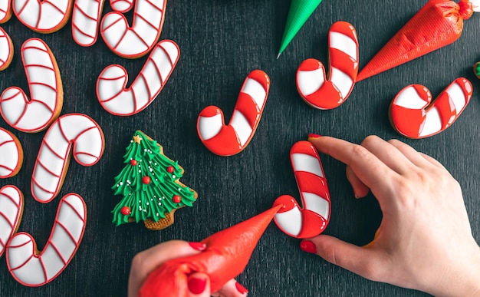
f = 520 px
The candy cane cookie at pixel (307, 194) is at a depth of 43.5 cm.
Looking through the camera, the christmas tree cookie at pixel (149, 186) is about 43.2 cm away.
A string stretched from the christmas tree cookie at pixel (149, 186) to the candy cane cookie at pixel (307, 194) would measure 13.1 cm.
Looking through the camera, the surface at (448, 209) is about 39.7 cm away.
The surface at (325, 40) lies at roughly 45.4 cm from the camera.
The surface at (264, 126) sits 44.7 cm from the camera.
